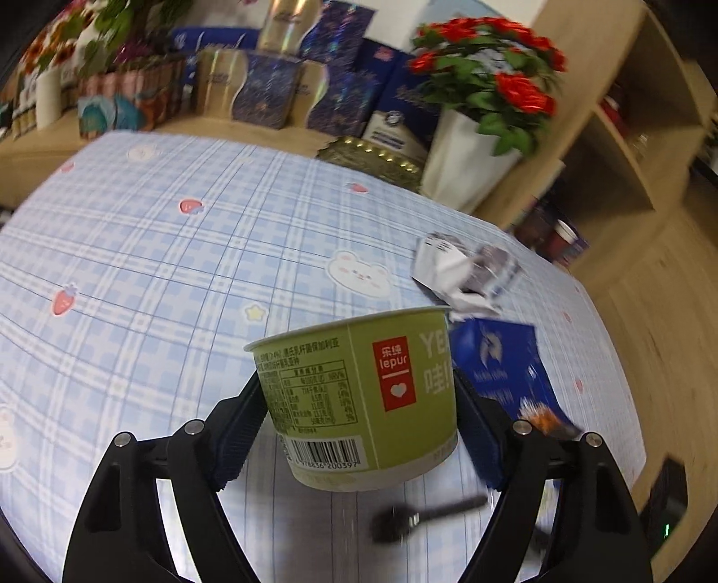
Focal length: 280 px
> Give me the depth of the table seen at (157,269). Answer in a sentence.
The camera is 7.2 inches from the table seen at (157,269).
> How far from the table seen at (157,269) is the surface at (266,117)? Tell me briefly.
Around 18.3 inches, point to point.
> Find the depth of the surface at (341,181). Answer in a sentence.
That's 14.6 inches.
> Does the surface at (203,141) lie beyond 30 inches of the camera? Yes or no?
no
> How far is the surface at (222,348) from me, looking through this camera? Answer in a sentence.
The depth is 6.7 inches.
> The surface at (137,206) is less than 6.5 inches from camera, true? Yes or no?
no
